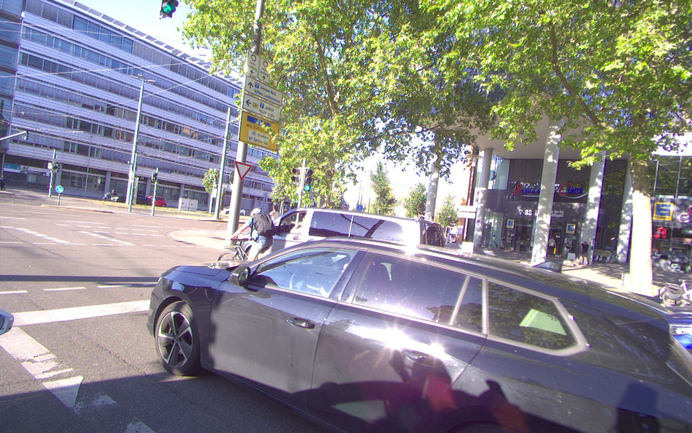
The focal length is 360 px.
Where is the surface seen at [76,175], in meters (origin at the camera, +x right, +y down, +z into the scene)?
(-39.84, -7.09, 52.28)

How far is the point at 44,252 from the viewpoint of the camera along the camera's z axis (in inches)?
325

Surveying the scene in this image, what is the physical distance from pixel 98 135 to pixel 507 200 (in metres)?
57.1

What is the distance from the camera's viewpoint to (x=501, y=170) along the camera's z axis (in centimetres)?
3989

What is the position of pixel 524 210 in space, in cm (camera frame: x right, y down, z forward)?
(1691, -145, 3398)

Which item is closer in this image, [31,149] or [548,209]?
[548,209]

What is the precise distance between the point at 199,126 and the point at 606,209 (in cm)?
6271

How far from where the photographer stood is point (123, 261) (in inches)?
334

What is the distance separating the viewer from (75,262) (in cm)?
762

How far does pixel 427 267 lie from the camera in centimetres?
231

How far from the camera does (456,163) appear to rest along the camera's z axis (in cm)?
2218

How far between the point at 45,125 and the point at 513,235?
197 ft

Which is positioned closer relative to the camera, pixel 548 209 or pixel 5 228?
pixel 5 228

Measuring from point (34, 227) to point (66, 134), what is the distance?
4808 cm

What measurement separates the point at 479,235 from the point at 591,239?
31.7 ft

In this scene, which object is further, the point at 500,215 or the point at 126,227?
the point at 500,215

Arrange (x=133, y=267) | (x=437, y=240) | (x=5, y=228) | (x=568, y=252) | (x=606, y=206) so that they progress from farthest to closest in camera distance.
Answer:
(x=606, y=206) → (x=568, y=252) → (x=5, y=228) → (x=133, y=267) → (x=437, y=240)

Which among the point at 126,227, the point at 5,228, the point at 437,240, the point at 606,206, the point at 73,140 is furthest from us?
the point at 73,140

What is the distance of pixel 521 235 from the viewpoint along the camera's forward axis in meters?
34.1

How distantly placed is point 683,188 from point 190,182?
2658 inches

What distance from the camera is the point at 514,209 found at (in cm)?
3481

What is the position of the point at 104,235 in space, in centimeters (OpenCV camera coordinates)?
(-887, 34, 1300)

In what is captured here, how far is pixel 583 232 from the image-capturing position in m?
30.4
